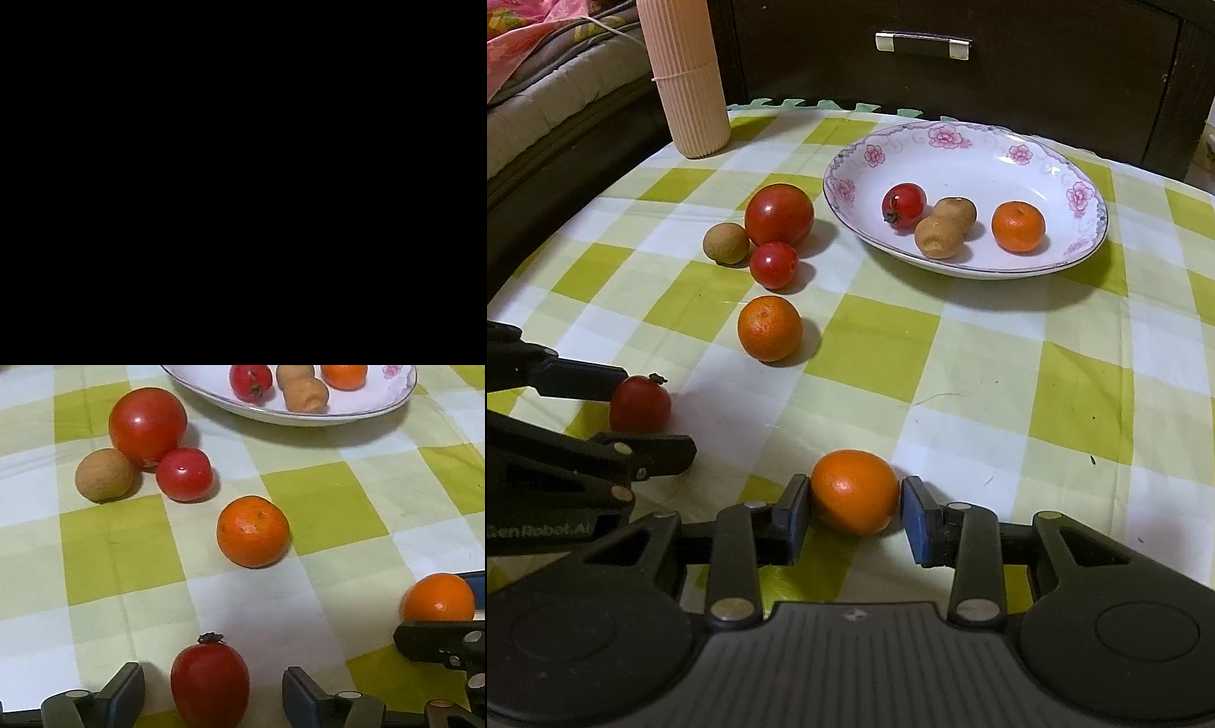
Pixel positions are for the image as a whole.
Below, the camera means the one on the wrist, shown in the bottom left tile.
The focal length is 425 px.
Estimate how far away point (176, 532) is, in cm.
21.0
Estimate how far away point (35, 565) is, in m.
0.194
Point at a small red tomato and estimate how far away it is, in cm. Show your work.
Position in the image: (210, 688)
Edges: (182, 650), (239, 722)
Span in the image = √((239 − 182)² + (722 − 650)²) = 92 px
Physical span ≈ 3.3 cm
Depth = focal length × physical span / span in the image = 425 × 3.3 / 92 = 15.2 cm
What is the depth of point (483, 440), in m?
0.260
